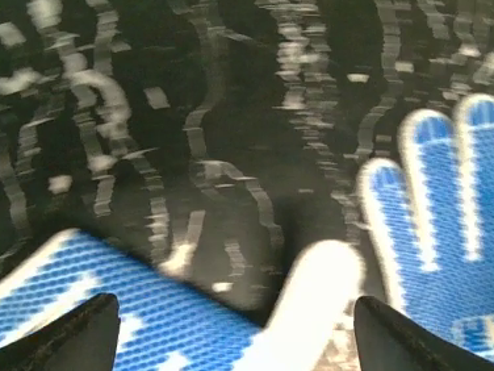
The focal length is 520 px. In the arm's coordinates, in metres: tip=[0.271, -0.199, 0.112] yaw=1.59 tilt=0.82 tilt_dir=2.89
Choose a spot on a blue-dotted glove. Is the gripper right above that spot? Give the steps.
Blue-dotted glove: pixel (465, 244)
Spot straight below the gripper: (180, 261)
Gap right in the image ≈ 0.153 m
Gap up in the image ≈ 0.006 m
Image right, in the arm's axes = (cos(yaw), sin(yaw)) = (cos(1.59), sin(1.59)) = (-0.019, 1.000)
Image up, in the arm's axes = (-sin(yaw), cos(yaw)) = (-1.000, -0.019)
Move = gap right · image right + gap up · image up = 0.153 · (-0.019, 1.000) + 0.006 · (-1.000, -0.019) = (-0.009, 0.153) m
Target = tip + move = (0.271, -0.199) + (-0.009, 0.153) = (0.262, -0.046) m
Length of the move = √((-0.009)² + 0.153²) = 0.153 m
Lined up (within 0.02 m)? 0.153 ≥ 0.02, so no
